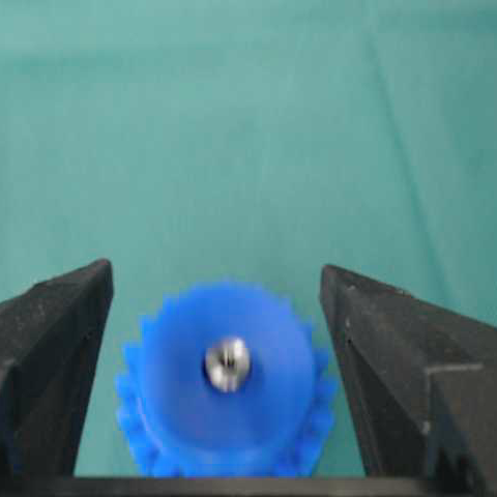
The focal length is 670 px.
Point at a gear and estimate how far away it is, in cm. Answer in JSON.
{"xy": [226, 413], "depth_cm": 17.5}
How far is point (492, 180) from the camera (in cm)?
26.2
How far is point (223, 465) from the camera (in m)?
0.172
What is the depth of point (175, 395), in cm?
17.7
